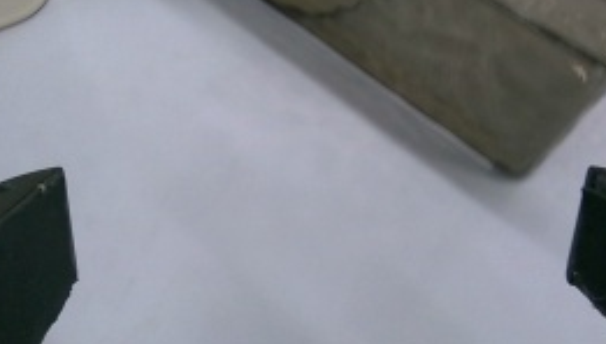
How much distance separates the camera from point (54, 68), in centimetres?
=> roughly 24.8 centimetres
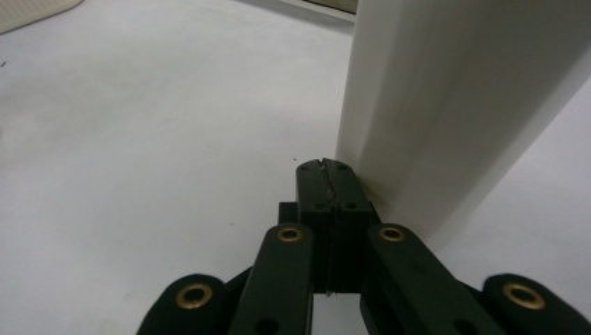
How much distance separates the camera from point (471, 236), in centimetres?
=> roughly 13.2 centimetres
